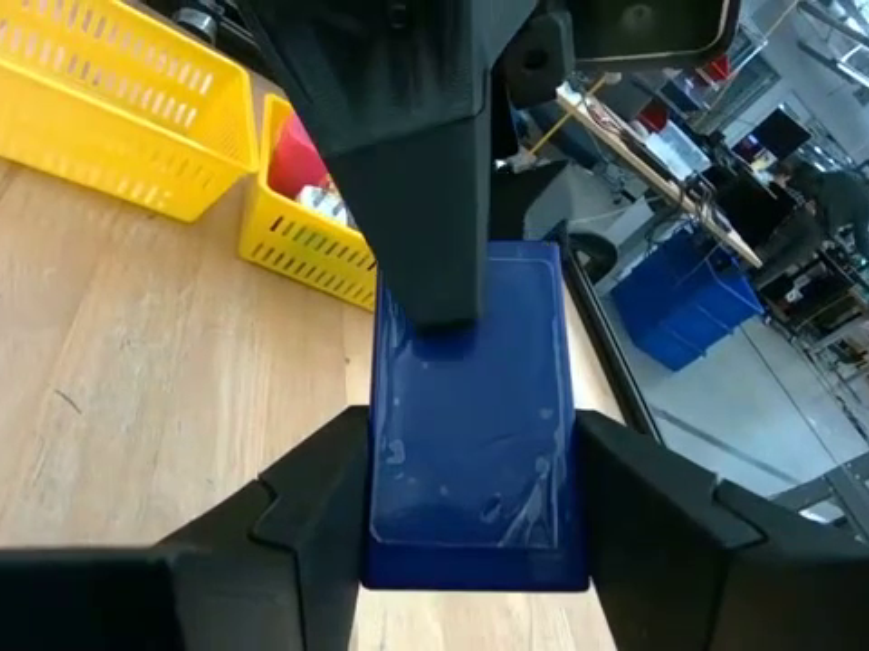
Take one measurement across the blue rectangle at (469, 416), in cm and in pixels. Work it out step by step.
Actual size ≈ 3.2 cm
Endpoints: (372, 416), (572, 416)
Size in pixels = 572 − 372 = 200 px
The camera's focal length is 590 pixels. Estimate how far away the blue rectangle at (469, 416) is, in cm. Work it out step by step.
Distance from the camera = focal length × actual size ÷ size in pixels = 590 × 3.2 ÷ 200 = 9.4 cm
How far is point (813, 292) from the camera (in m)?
4.685
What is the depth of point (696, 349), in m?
3.204
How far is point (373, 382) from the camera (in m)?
0.098
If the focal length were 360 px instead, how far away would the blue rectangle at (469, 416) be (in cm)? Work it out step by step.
Distance from the camera = focal length × actual size ÷ size in pixels = 360 × 3.2 ÷ 200 = 5.8 cm
